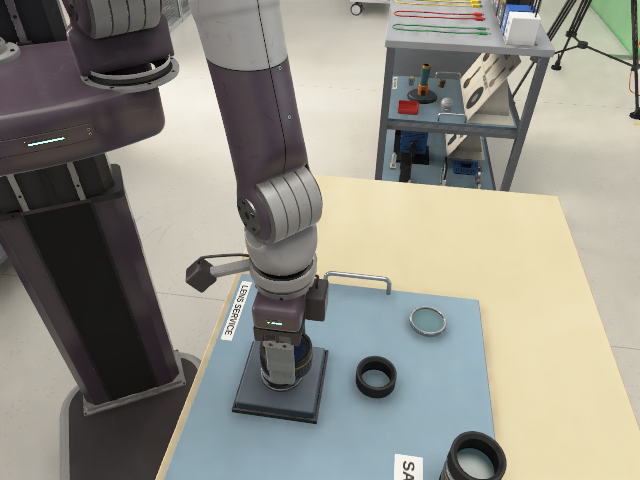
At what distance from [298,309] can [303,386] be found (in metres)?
0.25

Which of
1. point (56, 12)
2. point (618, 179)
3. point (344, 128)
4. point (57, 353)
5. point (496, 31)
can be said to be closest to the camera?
point (56, 12)

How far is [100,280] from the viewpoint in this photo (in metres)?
1.09

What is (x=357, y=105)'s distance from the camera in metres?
3.25

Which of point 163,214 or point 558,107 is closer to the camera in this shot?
point 163,214

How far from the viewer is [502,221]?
1.05 metres

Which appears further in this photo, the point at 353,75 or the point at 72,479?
the point at 353,75

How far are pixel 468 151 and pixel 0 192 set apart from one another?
7.353ft

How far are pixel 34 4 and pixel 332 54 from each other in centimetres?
338.3

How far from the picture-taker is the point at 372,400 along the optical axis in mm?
718

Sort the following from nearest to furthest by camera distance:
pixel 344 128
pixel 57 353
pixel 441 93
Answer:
pixel 57 353, pixel 441 93, pixel 344 128

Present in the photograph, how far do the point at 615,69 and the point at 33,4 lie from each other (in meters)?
4.05

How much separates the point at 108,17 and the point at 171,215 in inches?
72.50

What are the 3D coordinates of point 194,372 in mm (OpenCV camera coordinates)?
(-357, 377, 1436)

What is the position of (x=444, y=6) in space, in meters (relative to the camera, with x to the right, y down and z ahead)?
(0.531, -0.995, 2.150)

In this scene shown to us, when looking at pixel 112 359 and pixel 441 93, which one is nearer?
pixel 112 359

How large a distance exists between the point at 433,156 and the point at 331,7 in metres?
2.86

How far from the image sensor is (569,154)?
110.68 inches

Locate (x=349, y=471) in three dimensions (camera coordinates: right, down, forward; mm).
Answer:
(38, 295, 642)

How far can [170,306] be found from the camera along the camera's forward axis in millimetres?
1948

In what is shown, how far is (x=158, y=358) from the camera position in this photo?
131.0 centimetres

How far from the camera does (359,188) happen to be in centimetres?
113.3

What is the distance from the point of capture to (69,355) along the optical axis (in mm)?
1190
